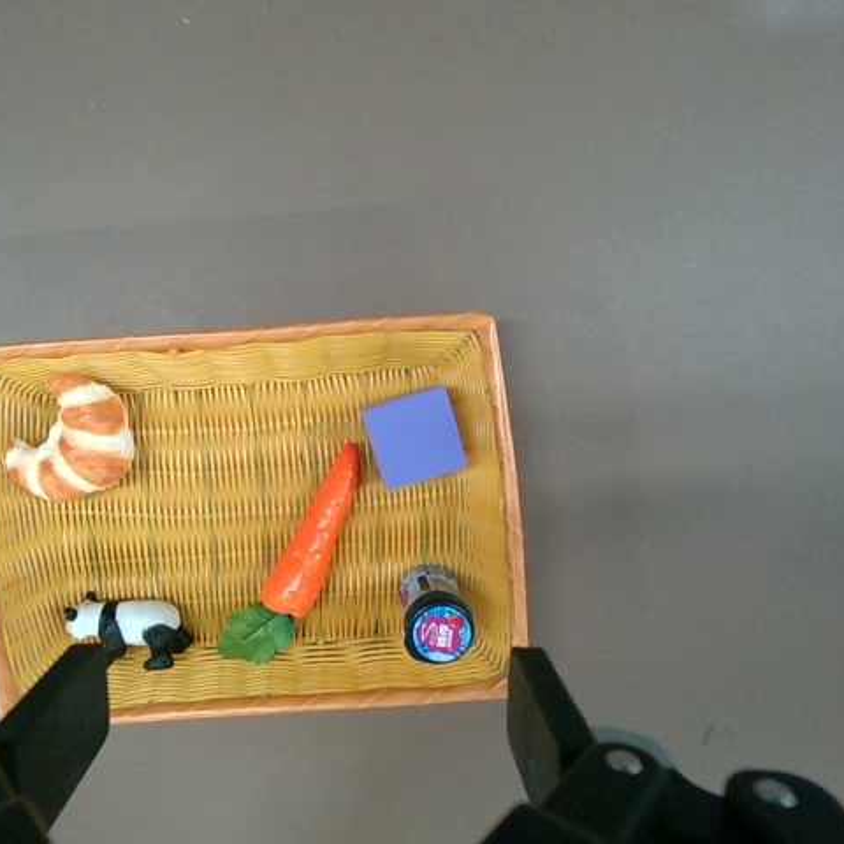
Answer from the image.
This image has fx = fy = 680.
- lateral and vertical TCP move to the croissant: Left by 185 mm and up by 13 mm
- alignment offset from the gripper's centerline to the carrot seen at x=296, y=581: Left by 31 mm and down by 83 mm
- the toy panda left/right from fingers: Left by 169 mm
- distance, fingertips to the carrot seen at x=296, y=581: 358 mm
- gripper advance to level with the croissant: 338 mm
